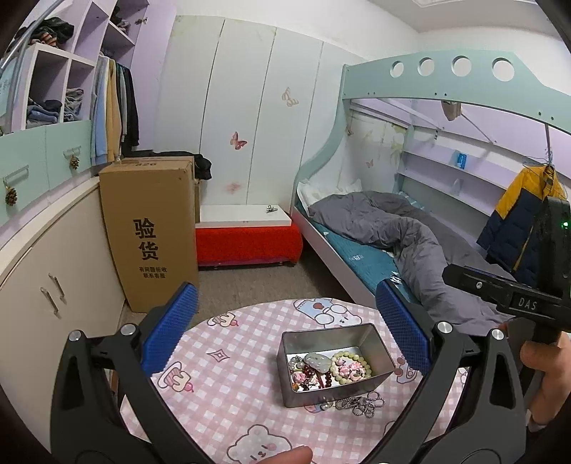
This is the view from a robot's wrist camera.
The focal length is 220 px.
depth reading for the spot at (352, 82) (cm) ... 142
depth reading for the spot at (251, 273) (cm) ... 156
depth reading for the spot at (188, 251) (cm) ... 97
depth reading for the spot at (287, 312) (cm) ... 38
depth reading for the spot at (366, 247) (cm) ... 126
